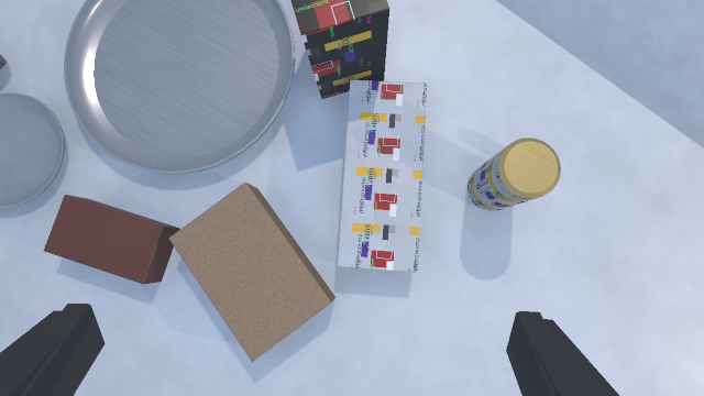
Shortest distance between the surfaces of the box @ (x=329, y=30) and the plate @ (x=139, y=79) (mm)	11
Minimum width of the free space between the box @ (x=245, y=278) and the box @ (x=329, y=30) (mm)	129
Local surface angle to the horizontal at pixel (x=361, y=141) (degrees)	0
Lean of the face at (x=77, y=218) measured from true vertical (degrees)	90
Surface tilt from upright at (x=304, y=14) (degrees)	90
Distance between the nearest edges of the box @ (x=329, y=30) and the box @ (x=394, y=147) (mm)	6
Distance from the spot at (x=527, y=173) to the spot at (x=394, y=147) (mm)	142
